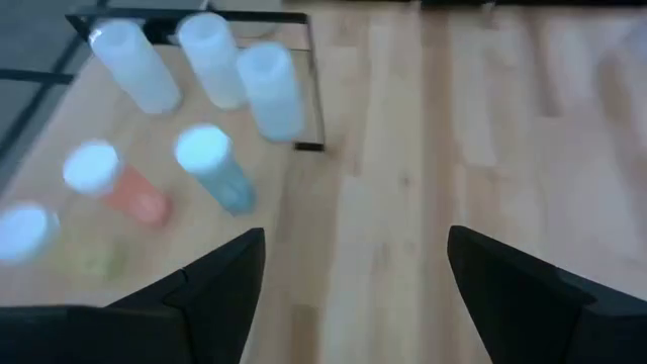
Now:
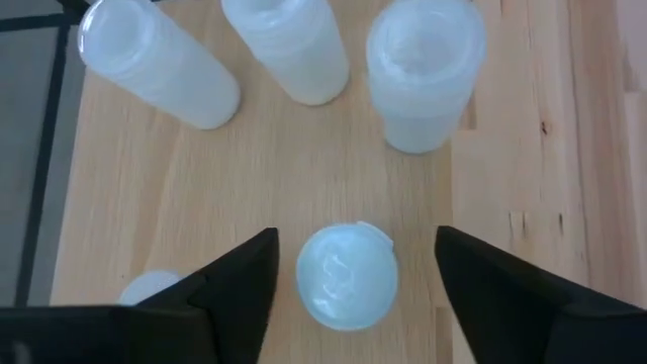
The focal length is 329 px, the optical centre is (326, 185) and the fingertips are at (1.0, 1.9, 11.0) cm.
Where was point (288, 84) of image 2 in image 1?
[209, 90]
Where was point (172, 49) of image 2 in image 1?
[143, 55]
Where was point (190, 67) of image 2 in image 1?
[152, 69]
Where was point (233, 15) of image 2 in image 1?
[184, 40]
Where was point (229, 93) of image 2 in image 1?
[173, 95]
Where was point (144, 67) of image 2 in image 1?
[125, 62]
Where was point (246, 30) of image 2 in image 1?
[190, 48]
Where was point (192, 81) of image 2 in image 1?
[151, 77]
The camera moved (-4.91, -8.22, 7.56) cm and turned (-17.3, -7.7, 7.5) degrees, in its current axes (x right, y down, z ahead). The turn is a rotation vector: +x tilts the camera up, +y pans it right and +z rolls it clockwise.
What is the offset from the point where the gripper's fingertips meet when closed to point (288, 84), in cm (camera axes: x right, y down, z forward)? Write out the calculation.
Match in image 1: (209, 90)
Lens distortion: small
Corrected for the turn = (209, 90) rotated by (17.3, 7.7, -7.5) degrees = (225, -8)
Shift in y = -8 - 84 = -92 px
Pixels from centre = -8 - 185 = -193 px
Depth = (focal length * move down - pixels from centre * move ahead) / shift = (329 * (-8.22) - (-193) * 7.56) / (-92) = (-2704.38 - (-1459.08)) / (-92) = -1245.3 / (-92) = 13.5 cm
Right of the camera = (x - centre x) * depth / focal length = (288 - 326) * 13.5 / 329 = -1.6 cm
Down from the camera = (y - centre y) * depth / focal length = (84 - 185) * 13.5 / 329 = -4.1 cm
Offset = (right, down, depth) - fingertips = (-1.6, -4.1, 13.5) - (1.0, 1.9, 11.0) = (-2.6, -6.0, 2.5) cm
Would the fingertips close on that exact spot? no
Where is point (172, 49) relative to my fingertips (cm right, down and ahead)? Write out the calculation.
Match in image 1: (143, 55)
Lens distortion: small
Corrected for the turn = (143, 55) rotated by (17.3, 7.7, -7.5) degrees = (149, -37)
Shift in y = -37 - 49 = -86 px
Pixels from centre = -37 - 185 = -222 px
Depth = (focal length * move down - pixels from centre * move ahead) / shift = (329 * (-8.22) - (-222) * 7.56) / (-86) = (-2704.38 - (-1678.32)) / (-86) = -1026.06 / (-86) = 11.9 cm
Right of the camera ≈ -5.7 cm
Down from the camera ≈ -5.0 cm
Offset = (right, down, depth) - fingertips = (-5.7, -5.0, 11.9) - (1.0, 1.9, 11.0) = (-6.7, -6.9, 0.9) cm
Would the fingertips close on that exact spot? no
